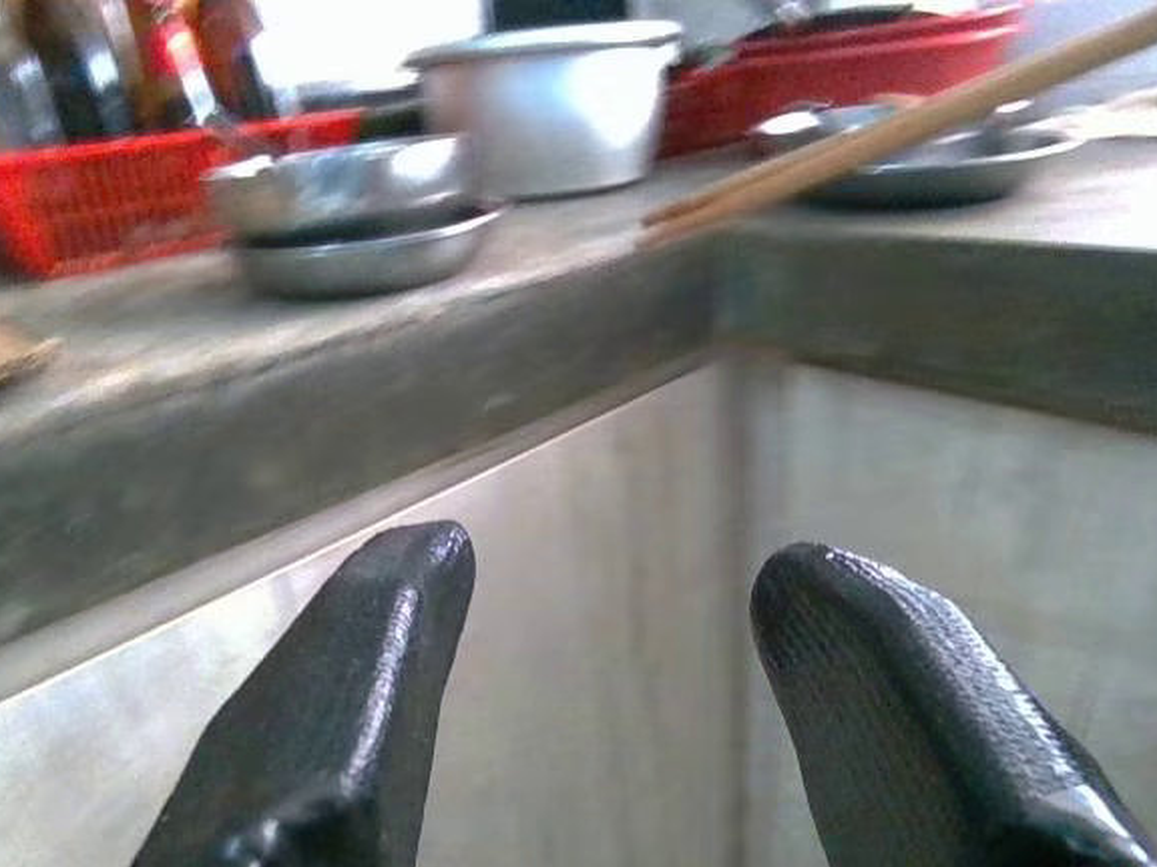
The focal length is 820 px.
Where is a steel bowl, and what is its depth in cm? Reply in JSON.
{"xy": [300, 199], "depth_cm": 39.1}
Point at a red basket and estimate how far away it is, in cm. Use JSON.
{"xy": [77, 209], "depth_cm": 56.1}
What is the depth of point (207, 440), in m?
0.323
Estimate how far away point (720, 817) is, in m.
0.740
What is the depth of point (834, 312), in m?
0.472
